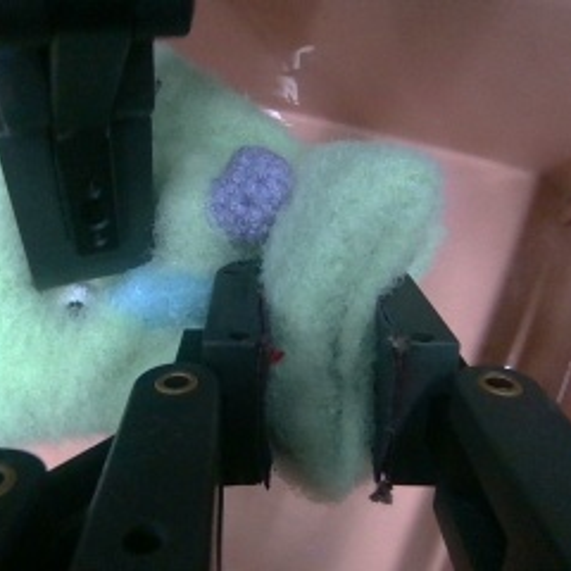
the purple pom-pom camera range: 9.7 cm
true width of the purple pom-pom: 1.3 cm
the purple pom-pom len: 1.8 cm
